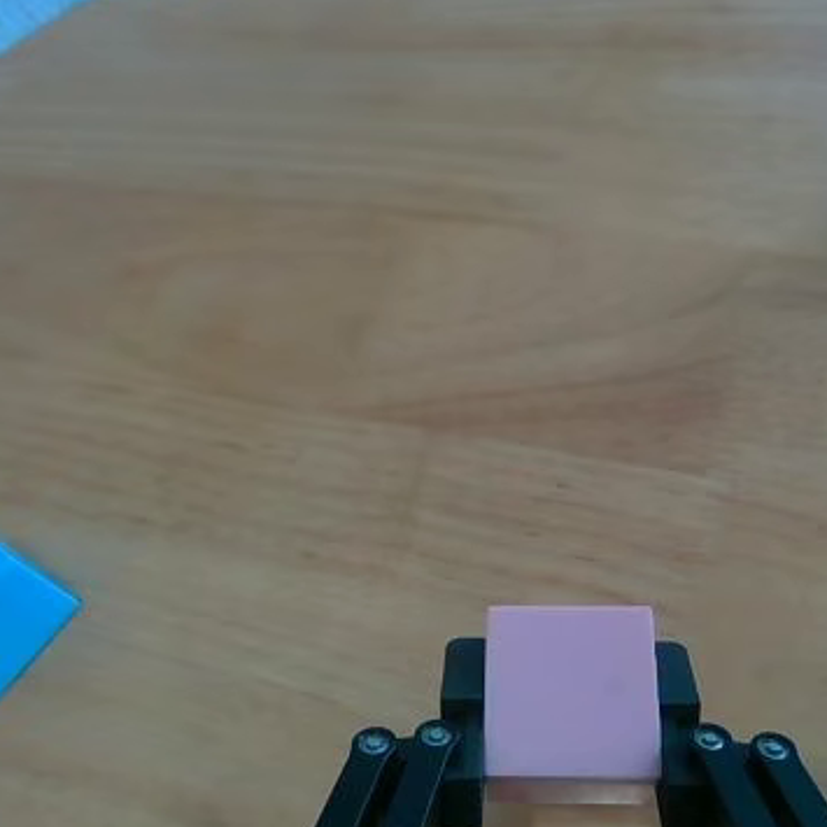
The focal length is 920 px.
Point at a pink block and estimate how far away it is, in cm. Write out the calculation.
Location: (569, 669)
Endpoints: (571, 606), (571, 779)
Apparent size = 779 - 606 = 173 px
Actual size: about 3.0 cm
Distance = focal length * actual size / apparent size = 920 * 3.0 / 173 = 16.0 cm
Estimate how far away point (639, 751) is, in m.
0.148
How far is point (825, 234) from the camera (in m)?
0.263
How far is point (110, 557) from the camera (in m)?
0.246
